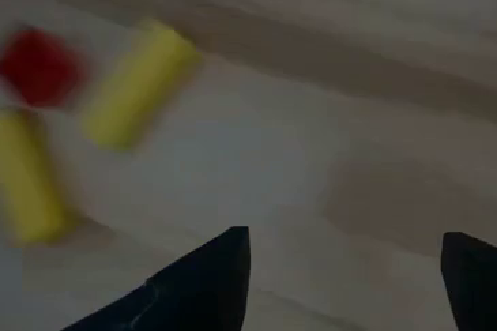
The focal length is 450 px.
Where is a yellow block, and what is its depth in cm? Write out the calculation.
Pixel: (139, 85)
Endpoints: (99, 143), (175, 33)
Apparent span = √((175 - 99)² + (143 - 33)²) = 134 px
Actual span ≈ 7.2 cm
Distance from the camera = focal length · actual span / apparent span = 450 · 7.2 / 134 = 24.2 cm
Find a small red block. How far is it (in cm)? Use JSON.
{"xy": [37, 66], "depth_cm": 23.5}
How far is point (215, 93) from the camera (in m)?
0.245
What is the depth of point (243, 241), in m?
0.098
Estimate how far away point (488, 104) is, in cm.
22.5
